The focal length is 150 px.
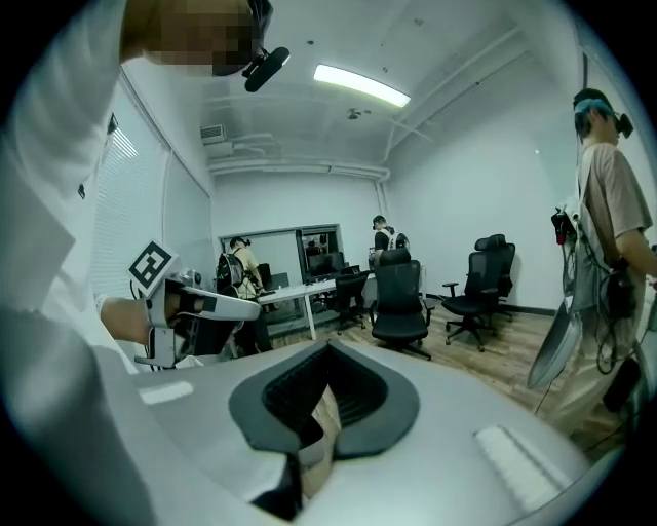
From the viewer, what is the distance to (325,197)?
2.941 metres

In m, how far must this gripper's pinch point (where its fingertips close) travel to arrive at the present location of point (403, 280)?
1.724

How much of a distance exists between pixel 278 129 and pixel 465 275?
4059mm

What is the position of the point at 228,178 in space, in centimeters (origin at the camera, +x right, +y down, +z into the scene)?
(-178.8, -153.1, 227.9)

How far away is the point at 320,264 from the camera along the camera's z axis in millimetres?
2588

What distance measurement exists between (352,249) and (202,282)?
2566 millimetres

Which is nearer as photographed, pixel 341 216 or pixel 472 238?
pixel 472 238

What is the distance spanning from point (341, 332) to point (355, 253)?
1.567 metres

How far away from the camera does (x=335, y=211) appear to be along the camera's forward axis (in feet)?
9.862

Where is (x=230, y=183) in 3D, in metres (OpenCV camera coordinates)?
(-1.739, -1.430, 2.299)

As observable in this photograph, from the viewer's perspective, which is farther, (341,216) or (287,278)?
(341,216)

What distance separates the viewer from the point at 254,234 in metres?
2.548

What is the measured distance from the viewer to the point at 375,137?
2.675m

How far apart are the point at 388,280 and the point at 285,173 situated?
2.606m

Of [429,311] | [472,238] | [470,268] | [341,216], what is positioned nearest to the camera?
[429,311]

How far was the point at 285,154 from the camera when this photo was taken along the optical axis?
266.3 cm

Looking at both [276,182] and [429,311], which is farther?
[276,182]

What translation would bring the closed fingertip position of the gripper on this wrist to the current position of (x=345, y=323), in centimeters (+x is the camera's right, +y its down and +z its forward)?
(28.9, 96.2, 247.9)

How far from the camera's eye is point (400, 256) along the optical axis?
5.436 feet

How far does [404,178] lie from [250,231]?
10.751 ft

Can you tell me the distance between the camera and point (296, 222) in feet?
8.989

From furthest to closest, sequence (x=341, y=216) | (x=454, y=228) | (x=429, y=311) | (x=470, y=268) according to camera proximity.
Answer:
(x=341, y=216) → (x=454, y=228) → (x=470, y=268) → (x=429, y=311)

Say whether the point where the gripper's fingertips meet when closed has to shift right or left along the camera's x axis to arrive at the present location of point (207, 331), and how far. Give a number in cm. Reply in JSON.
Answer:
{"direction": "left", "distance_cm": 16.7}

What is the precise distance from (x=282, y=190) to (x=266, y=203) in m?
0.398

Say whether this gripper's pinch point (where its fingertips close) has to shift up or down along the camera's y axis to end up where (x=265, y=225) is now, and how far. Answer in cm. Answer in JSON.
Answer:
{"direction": "up", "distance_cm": 72.7}

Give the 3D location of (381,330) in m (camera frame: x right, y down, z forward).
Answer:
(0.479, 0.605, 1.328)

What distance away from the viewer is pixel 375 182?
337.2 centimetres
